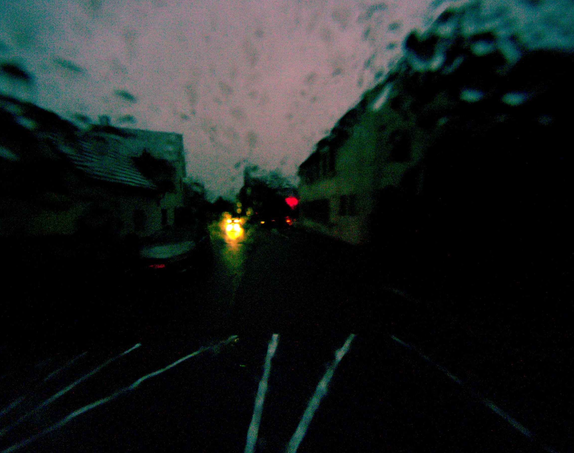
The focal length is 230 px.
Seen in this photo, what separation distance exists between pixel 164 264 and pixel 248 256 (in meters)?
4.50

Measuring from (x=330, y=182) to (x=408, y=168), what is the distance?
16.1 feet

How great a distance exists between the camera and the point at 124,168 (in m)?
12.7

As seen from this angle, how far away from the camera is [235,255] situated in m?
10.7

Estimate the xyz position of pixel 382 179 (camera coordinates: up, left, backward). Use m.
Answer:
(2.01, -4.06, -9.85)

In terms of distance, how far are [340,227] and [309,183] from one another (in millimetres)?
9429

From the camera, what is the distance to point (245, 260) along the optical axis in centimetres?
945

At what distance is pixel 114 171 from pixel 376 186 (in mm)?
12379

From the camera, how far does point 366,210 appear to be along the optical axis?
9931 mm

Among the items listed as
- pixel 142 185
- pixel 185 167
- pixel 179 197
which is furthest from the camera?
pixel 185 167

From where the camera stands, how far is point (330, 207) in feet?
47.0

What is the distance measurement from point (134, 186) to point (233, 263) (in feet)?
25.0

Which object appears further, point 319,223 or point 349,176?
point 319,223

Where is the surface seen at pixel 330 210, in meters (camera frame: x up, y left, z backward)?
(0.98, -2.73, -14.33)

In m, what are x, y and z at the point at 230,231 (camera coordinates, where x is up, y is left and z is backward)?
(-0.70, 7.32, -29.36)

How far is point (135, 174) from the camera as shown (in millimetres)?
13294

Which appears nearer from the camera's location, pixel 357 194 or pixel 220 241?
pixel 357 194

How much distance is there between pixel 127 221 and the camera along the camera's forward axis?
11596 mm

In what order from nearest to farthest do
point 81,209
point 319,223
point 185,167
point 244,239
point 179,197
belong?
point 81,209 → point 319,223 → point 244,239 → point 179,197 → point 185,167

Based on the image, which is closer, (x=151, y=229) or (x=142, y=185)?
(x=142, y=185)

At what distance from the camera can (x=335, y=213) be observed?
13.3 meters

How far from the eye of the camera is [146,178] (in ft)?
47.3

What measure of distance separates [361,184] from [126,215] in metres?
11.7
